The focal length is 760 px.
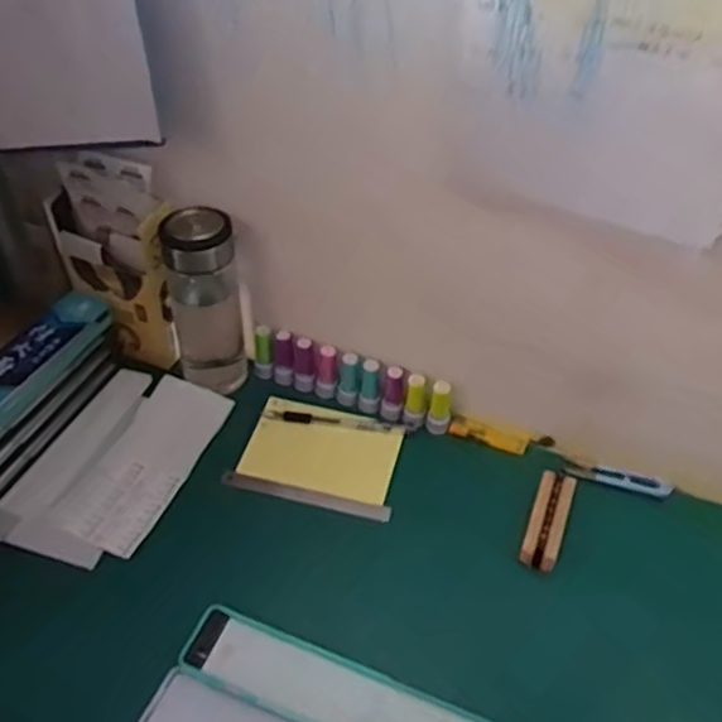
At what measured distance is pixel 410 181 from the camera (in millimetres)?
627

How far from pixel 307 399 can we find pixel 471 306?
215mm

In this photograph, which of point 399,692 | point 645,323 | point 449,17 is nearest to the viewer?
point 449,17

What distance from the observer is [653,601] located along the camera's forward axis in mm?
720

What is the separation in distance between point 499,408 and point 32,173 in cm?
49.7

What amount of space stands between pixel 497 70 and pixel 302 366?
384 millimetres

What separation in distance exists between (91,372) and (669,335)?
567 mm

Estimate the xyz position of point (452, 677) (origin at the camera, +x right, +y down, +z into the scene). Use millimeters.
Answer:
(89, 308, 738)

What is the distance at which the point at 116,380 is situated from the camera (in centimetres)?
81.4

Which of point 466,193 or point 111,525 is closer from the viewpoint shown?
point 466,193

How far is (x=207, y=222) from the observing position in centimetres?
71.2

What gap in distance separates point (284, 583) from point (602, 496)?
1.037 ft

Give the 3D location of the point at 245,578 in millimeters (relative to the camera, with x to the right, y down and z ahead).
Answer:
(-105, 198, 689)

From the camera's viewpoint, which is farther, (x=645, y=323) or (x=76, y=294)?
(x=76, y=294)

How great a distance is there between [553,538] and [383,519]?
0.154 meters

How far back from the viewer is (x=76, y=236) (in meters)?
0.767

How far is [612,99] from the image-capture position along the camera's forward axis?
0.536 m

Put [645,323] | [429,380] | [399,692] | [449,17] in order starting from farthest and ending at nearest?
[429,380] → [645,323] → [399,692] → [449,17]

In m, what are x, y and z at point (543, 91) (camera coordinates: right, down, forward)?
(0.131, -0.194, 0.545)

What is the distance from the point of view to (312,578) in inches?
27.78

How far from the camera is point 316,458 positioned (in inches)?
29.30

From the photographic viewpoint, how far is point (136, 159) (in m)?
0.690

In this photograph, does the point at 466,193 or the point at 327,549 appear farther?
the point at 327,549
